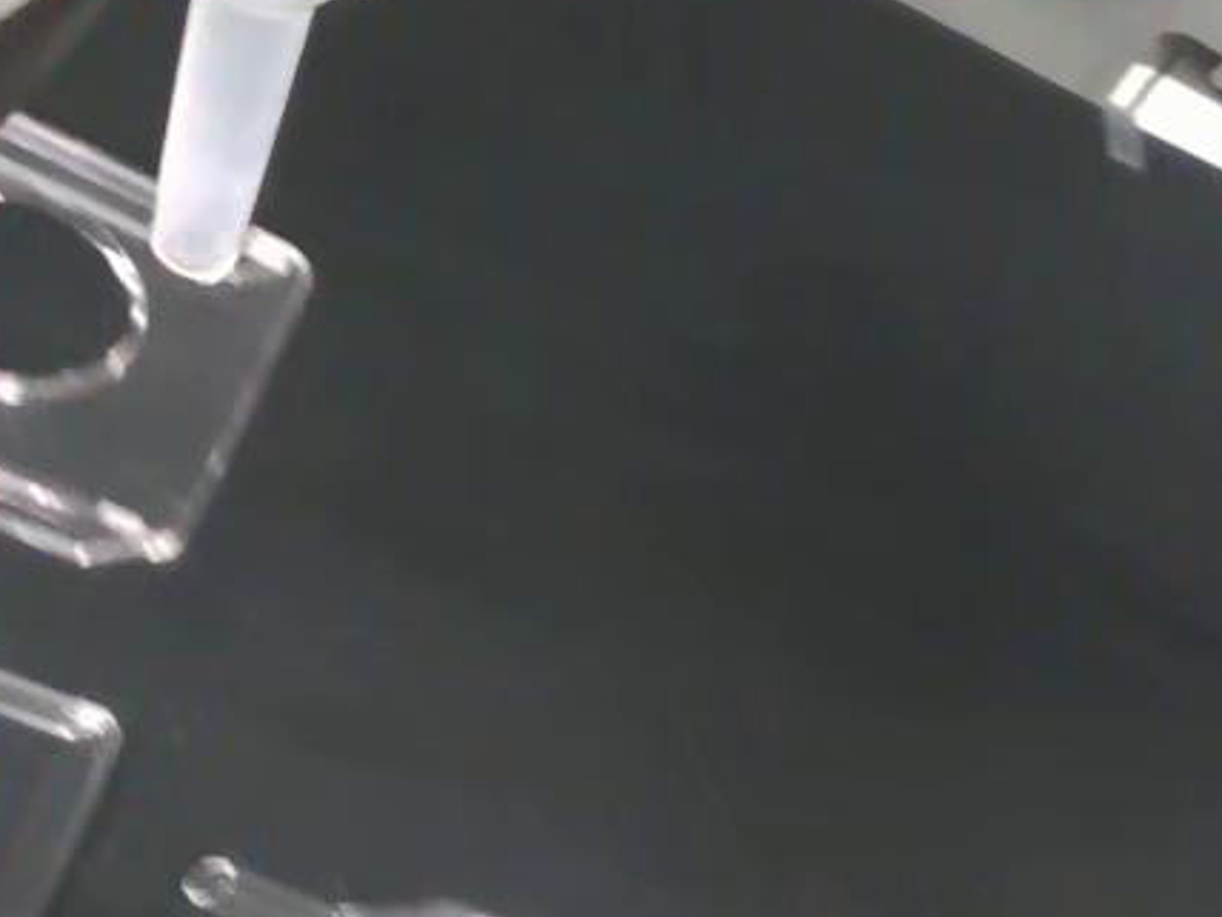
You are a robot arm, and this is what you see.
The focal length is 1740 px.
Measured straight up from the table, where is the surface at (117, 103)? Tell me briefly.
The surface at (117, 103) is 0.0 inches above the table.
